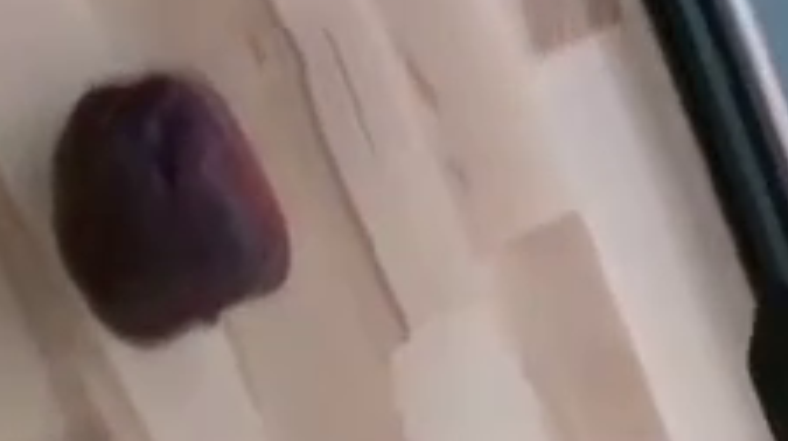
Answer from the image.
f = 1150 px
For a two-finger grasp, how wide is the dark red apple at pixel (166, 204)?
6.0 centimetres
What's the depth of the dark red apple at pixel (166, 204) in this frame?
30.0 centimetres
